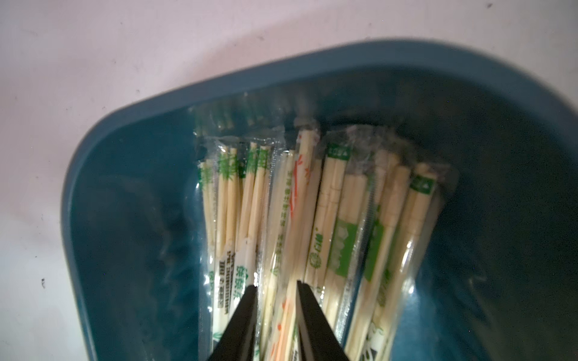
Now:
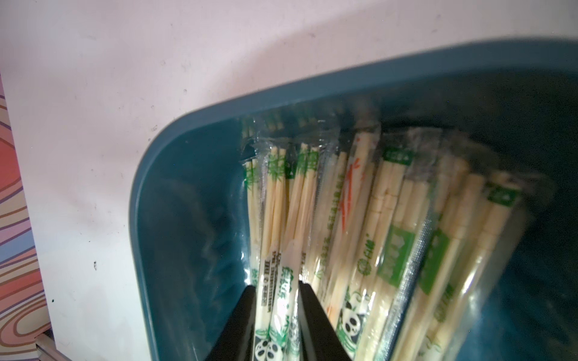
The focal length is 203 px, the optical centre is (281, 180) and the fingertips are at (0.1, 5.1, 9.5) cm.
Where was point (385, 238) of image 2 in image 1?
[332, 231]
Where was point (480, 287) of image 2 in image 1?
[411, 269]
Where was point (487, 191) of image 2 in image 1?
[410, 180]
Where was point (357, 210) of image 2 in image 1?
[306, 205]
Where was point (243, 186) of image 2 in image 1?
[198, 188]
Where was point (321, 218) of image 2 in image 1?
[274, 216]
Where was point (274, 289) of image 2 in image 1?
[230, 290]
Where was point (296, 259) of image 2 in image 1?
[250, 257]
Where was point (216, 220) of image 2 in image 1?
[173, 222]
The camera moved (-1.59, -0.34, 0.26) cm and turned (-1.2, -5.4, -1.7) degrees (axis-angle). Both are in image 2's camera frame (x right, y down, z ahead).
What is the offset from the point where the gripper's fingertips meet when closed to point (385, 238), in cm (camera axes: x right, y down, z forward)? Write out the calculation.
Match in image 1: (332, 231)
Lens distortion: small
With the camera's turn undone = (332, 231) rotated by (1.2, 5.4, 1.7) degrees = (351, 230)
Shift in x = 351 - 385 = -34 px
Pixels from centre = 351 - 281 = 70 px
Depth = (focal length · move right - pixels from centre · move ahead) / shift = (203 · (-1.59) - 70 · 0.26) / (-34) = (-322.77 - 18.2) / (-34) = -340.97 / (-34) = 10.0 cm
Right of the camera ≈ 5.2 cm
Down from the camera ≈ 2.7 cm
Offset = (right, down, depth) - fingertips = (5.2, 2.7, 10.0) - (0.1, 5.1, 9.5) = (5.1, -2.4, 0.5) cm
Is that point where the fingertips would close? no
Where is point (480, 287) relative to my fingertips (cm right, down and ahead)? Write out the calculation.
Match in image 1: (411, 269)
Lens distortion: small
With the camera's turn undone = (411, 269) rotated by (1.2, 5.4, 1.7) degrees = (435, 274)
Shift in x = 435 - 480 = -45 px
Pixels from centre = 435 - 281 = 154 px
Depth = (focal length · move right - pixels from centre · move ahead) / shift = (203 · (-1.59) - 154 · 0.26) / (-45) = (-322.77 - 40.04) / (-45) = -362.81 / (-45) = 8.1 cm
Right of the camera ≈ 8.0 cm
Down from the camera ≈ 4.0 cm
Offset = (right, down, depth) - fingertips = (8.0, 4.0, 8.1) - (0.1, 5.1, 9.5) = (7.9, -1.1, -1.4) cm
Is that point where the fingertips would close? no
